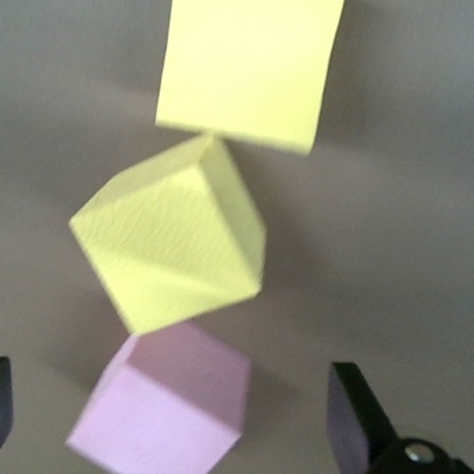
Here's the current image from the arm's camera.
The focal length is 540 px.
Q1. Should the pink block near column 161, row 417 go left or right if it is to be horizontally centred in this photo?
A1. Right

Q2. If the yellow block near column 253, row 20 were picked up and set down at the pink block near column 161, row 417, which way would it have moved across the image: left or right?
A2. Left

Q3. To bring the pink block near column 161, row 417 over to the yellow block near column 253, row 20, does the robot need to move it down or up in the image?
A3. Up

